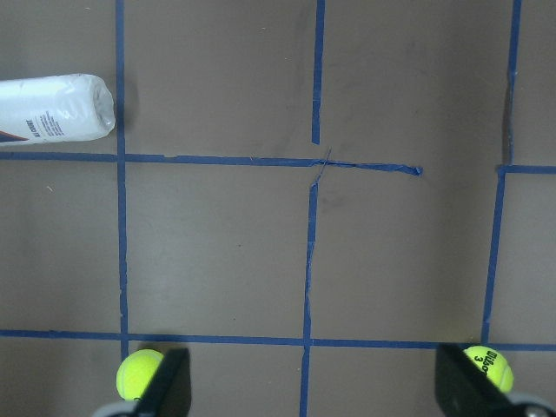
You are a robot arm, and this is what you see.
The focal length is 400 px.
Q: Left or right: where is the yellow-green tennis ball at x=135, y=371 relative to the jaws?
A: Left
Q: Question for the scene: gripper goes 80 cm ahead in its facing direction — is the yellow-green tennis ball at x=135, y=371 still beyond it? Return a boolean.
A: False
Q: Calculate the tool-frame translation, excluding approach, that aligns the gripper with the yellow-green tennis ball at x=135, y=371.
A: 19.2 cm to the left; 17.6 cm down
